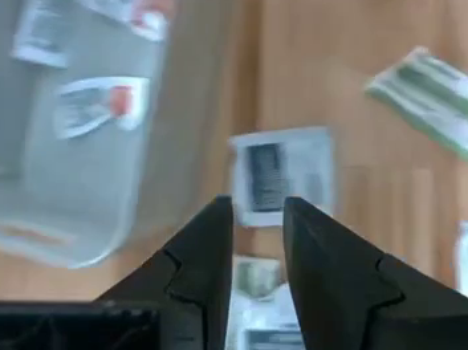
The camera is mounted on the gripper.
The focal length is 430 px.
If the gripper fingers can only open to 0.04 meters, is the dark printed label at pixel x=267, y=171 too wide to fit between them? no
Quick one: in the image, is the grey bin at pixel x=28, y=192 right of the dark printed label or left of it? left
